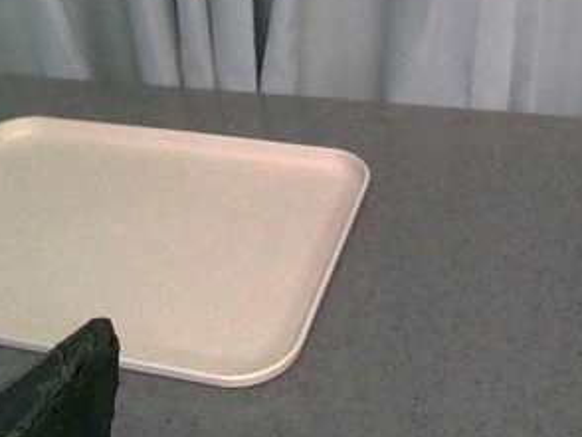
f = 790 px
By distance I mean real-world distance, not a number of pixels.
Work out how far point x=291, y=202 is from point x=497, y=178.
Approximately 15 centimetres
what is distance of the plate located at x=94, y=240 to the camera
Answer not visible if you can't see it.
Approximately 54 centimetres
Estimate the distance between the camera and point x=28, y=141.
Approximately 66 centimetres
